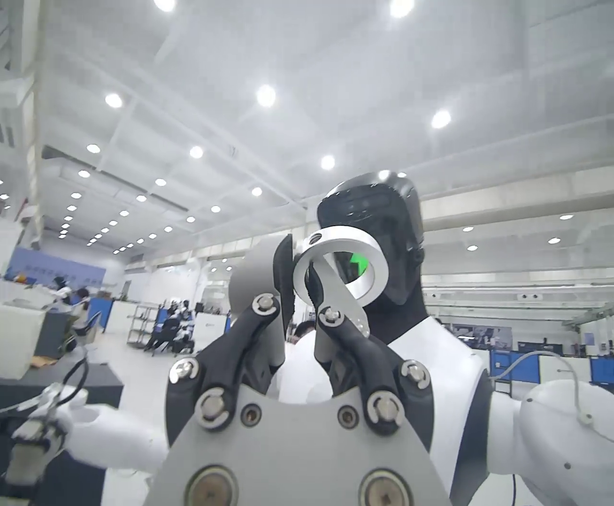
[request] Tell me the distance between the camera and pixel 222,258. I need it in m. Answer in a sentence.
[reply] I'd estimate 6.85 m.
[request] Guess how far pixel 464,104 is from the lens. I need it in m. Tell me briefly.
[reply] Somewhere near 2.74 m.
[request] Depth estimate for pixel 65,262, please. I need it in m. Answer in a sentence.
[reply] It's roughly 5.64 m from the lens.
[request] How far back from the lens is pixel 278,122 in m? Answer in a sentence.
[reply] I'd estimate 3.37 m.
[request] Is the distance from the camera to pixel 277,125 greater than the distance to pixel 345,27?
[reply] yes
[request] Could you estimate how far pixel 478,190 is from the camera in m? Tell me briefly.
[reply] Estimated at 3.92 m.
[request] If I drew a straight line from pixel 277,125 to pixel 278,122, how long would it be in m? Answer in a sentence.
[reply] My estimate is 0.05 m.
